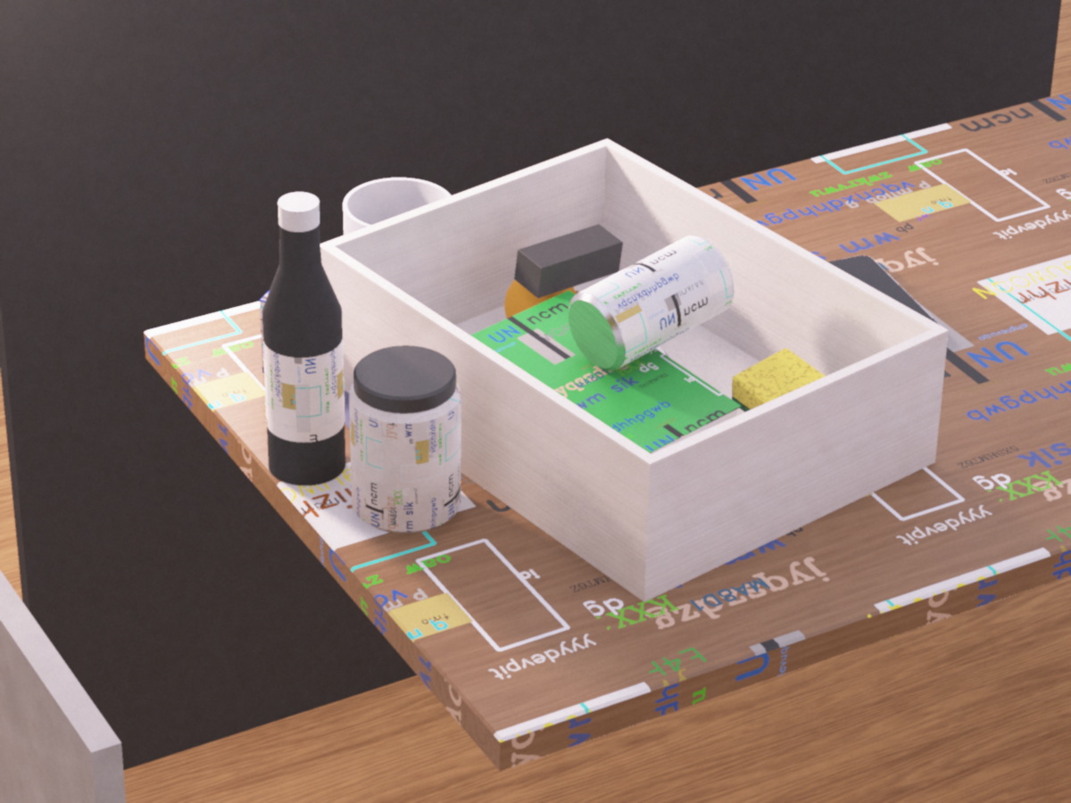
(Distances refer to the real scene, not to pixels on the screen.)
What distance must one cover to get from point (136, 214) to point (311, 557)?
48.4 centimetres

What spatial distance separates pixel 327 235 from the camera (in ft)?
9.789

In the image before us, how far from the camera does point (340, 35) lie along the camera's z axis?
2878 millimetres

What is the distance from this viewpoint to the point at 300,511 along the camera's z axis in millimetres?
2290

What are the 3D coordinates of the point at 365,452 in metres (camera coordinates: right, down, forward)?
(-0.126, 0.038, 2.231)

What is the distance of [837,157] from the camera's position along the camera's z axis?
9.152 feet

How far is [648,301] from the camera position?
232.1cm

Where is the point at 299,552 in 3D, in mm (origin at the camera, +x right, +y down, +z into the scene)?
(-247, 158, 3162)

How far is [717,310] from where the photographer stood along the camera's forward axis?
2.369 meters

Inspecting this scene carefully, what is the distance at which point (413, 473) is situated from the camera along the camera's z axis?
222.8 centimetres

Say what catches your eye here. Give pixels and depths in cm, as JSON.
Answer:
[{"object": "bottle", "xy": [303, 354], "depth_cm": 225.3}, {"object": "block", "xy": [568, 260], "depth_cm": 243.3}]

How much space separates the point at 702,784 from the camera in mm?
3178

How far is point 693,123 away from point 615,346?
2.883 ft

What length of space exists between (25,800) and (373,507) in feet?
1.180

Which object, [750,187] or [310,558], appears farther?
[310,558]

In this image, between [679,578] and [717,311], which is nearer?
[679,578]

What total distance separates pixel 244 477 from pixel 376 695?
0.351m

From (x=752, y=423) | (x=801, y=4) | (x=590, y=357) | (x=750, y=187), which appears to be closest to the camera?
(x=752, y=423)
